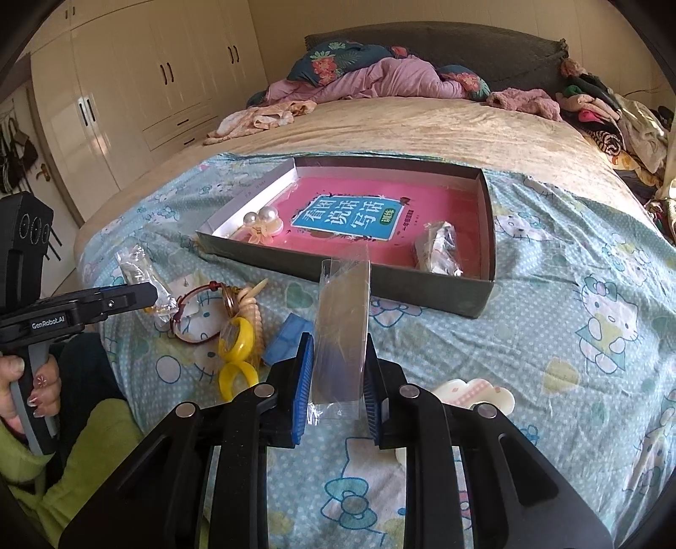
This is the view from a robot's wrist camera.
From the flat sleeve at pixel [344, 321] to the spot at pixel [341, 58] it is one hundred fifty-six centimetres.
Of the flat sleeve at pixel [344, 321] and the spot at pixel [404, 179], the camera is farther from the spot at pixel [404, 179].
The spot at pixel [511, 320] and the spot at pixel [379, 121] differ in depth, and the closer of them is the spot at pixel [511, 320].
The camera sees the spot at pixel [260, 169] at a depth of forty-nine centimetres.
In this image, the depth of the spot at pixel [341, 58] is roughly one hundred six centimetres.
The camera sees the spot at pixel [130, 314] at a depth of twenty-five centimetres.
The spot at pixel [161, 350] lies at roughly twenty-one centimetres from the camera.
From the spot at pixel [511, 320] to the spot at pixel [260, 169] it is fifty-one centimetres.
